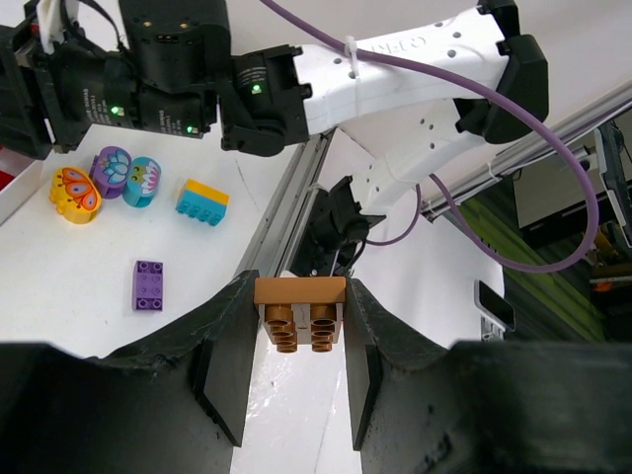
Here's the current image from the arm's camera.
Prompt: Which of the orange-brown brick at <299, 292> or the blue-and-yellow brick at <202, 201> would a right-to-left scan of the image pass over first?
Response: the orange-brown brick

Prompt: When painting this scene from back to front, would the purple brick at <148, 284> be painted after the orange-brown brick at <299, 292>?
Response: no

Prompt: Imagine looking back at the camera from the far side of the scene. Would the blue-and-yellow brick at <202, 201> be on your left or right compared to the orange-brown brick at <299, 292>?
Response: right

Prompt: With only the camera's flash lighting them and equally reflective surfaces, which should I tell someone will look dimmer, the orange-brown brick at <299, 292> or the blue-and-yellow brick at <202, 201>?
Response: the blue-and-yellow brick

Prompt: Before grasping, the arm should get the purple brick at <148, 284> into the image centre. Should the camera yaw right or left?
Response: left

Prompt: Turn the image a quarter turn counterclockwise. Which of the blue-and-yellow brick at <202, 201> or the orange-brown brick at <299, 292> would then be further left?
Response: the blue-and-yellow brick

